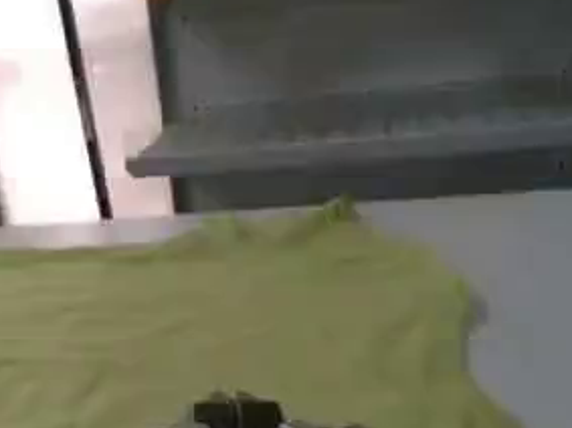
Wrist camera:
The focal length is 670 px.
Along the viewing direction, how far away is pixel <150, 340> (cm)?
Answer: The camera is 43.0 centimetres from pixel <150, 340>.
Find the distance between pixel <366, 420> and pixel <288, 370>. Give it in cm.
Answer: That's roughly 6.9 centimetres.
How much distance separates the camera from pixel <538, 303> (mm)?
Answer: Roughly 436 millimetres.
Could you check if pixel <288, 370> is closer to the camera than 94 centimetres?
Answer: Yes
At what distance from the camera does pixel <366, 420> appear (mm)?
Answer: 325 millimetres from the camera.
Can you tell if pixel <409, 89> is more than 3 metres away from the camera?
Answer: No
